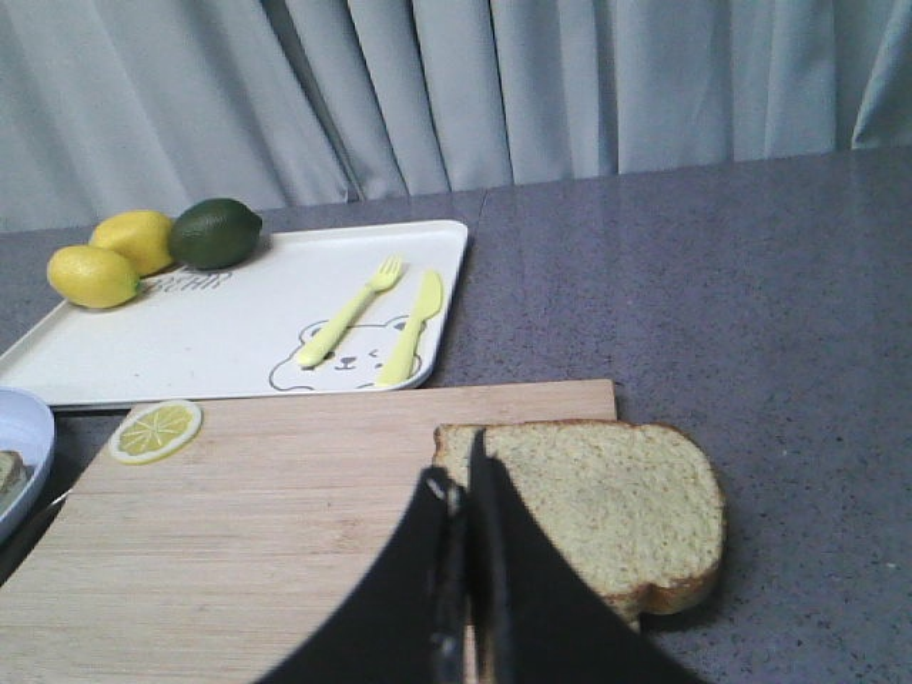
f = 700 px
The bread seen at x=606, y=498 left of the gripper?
Nope.

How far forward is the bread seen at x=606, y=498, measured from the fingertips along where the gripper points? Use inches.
Approximately 7.6 in.

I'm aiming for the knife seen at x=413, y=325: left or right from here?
Left.

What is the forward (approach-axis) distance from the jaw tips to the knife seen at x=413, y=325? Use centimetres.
Approximately 41.3 cm.

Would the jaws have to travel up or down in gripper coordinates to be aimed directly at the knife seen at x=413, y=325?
Down.

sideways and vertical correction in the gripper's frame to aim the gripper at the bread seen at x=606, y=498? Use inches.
Right: 2.8 in, down: 5.0 in.

